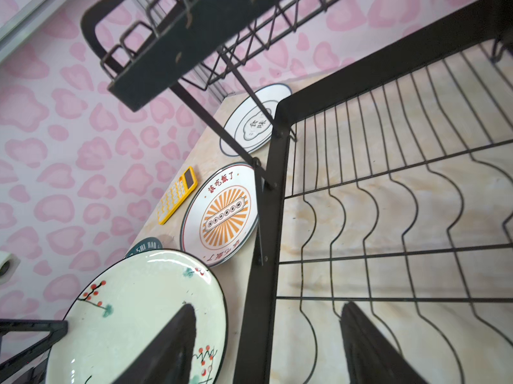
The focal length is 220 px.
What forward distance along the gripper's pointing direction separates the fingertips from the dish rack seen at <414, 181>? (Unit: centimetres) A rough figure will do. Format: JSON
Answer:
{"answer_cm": 14}
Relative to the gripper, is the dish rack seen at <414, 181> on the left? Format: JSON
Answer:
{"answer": false}
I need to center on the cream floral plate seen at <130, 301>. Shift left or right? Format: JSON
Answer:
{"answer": "left"}
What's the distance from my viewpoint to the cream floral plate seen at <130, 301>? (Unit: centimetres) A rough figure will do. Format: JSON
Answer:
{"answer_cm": 29}
